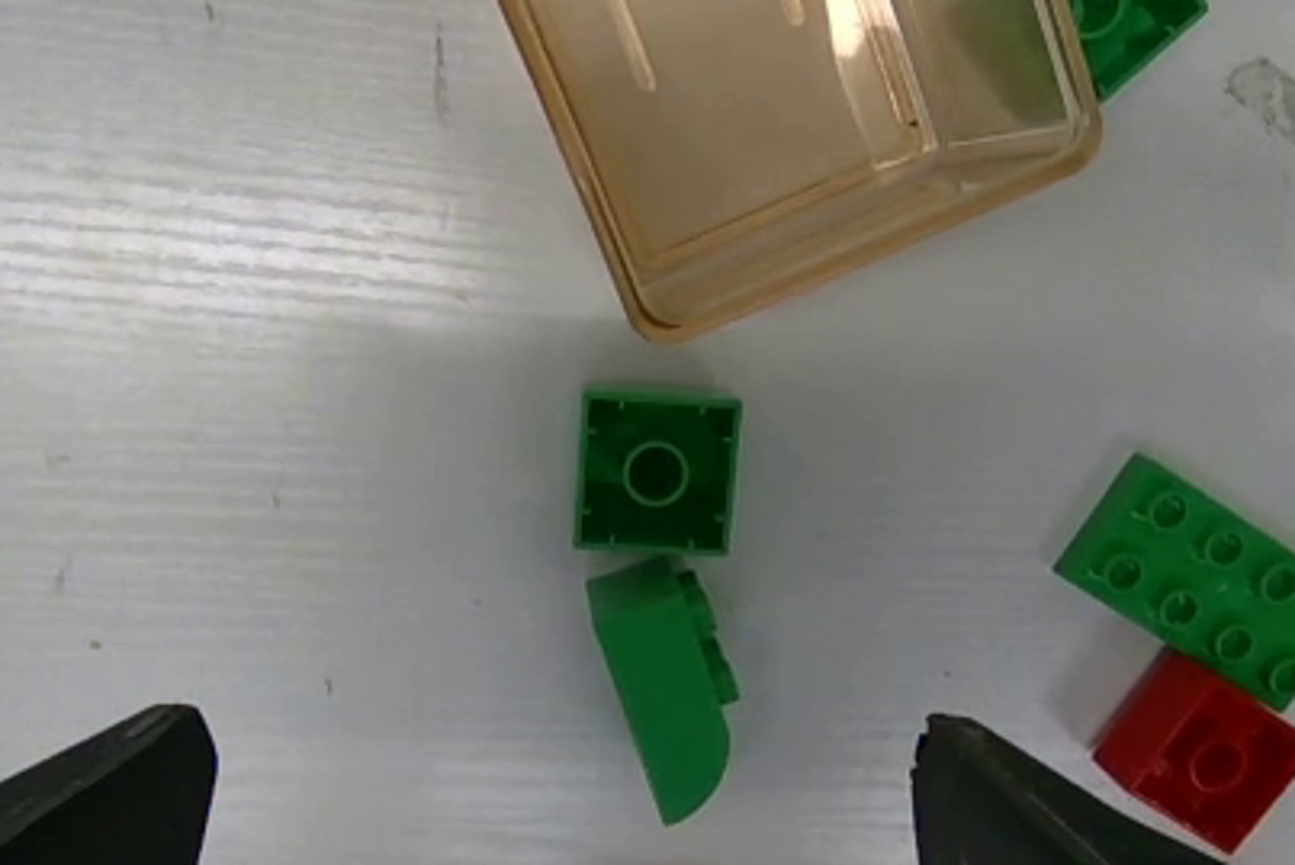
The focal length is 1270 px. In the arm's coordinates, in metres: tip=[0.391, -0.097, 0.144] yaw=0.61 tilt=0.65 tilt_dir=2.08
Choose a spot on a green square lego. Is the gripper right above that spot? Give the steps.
Green square lego: at (663, 467)
Spot straight below the gripper: (525, 542)
Error right in the picture ≈ 0.027 m
Error up in the picture ≈ 0.019 m
Picture right, in the arm's axes = (cos(yaw), sin(yaw)) = (cos(0.61), sin(0.61)) = (0.820, 0.573)
Picture up, in the arm's axes = (-sin(yaw), cos(yaw)) = (-0.573, 0.820)
Move = error right × picture right + error up × picture up = 0.027 × (0.820, 0.573) + 0.019 × (-0.573, 0.820) = (0.011, 0.031) m
Goal = tip + move = (0.391, -0.097) + (0.011, 0.031) = (0.402, -0.066) m
Length of the move = √(0.011² + 0.031²) = 0.033 m
Lined up (within 0.02 m)? 0.033 ≥ 0.02, so no
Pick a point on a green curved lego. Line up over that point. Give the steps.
Green curved lego: at (666, 680)
Spot straight below the gripper: (525, 542)
Error right in the picture ≈ 0.027 m
Error up in the picture ≈ -0.023 m
Picture right, in the arm's axes = (cos(yaw), sin(yaw)) = (cos(0.61), sin(0.61)) = (0.820, 0.573)
Picture up, in the arm's axes = (-sin(yaw), cos(yaw)) = (-0.573, 0.820)
Move = error right × picture right + error up × picture up = 0.027 × (0.820, 0.573) + (-0.023) × (-0.573, 0.820) = (0.035, -0.003) m
Goal = tip + move = (0.391, -0.097) + (0.035, -0.003) = (0.426, -0.100) m
Length of the move = √(0.035² + (-0.003)²) = 0.035 m
Lined up already (within 0.02 m)? 0.035 ≥ 0.02, so no
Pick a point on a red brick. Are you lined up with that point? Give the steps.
Red brick: at (1209, 744)
Spot straight below the gripper: (525, 542)
Error right in the picture ≈ 0.149 m
Error up in the picture ≈ -0.042 m
Picture right, in the arm's axes = (cos(yaw), sin(yaw)) = (cos(0.61), sin(0.61)) = (0.820, 0.573)
Picture up, in the arm's axes = (-sin(yaw), cos(yaw)) = (-0.573, 0.820)
Move = error right × picture right + error up × picture up = 0.149 × (0.820, 0.573) + (-0.042) × (-0.573, 0.820) = (0.146, 0.051) m
Goal = tip + move = (0.391, -0.097) + (0.146, 0.051) = (0.537, -0.046) m
Length of the move = √(0.146² + 0.051²) = 0.155 m
Lined up (within 0.02 m)? 0.155 ≥ 0.02, so no
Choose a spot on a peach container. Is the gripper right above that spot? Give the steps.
Peach container: at (766, 49)
Spot straight below the gripper: (525, 542)
Error right in the picture ≈ 0.048 m
Error up in the picture ≈ 0.100 m
Picture right, in the arm's axes = (cos(yaw), sin(yaw)) = (cos(0.61), sin(0.61)) = (0.820, 0.573)
Picture up, in the arm's axes = (-sin(yaw), cos(yaw)) = (-0.573, 0.820)
Move = error right × picture right + error up × picture up = 0.048 × (0.820, 0.573) + 0.100 × (-0.573, 0.820) = (-0.018, 0.110) m
Goal = tip + move = (0.391, -0.097) + (-0.018, 0.110) = (0.373, 0.013) m
Length of the move = √((-0.018)² + 0.110²) = 0.111 m
Lined up (within 0.02 m)? 0.111 ≥ 0.02, so no
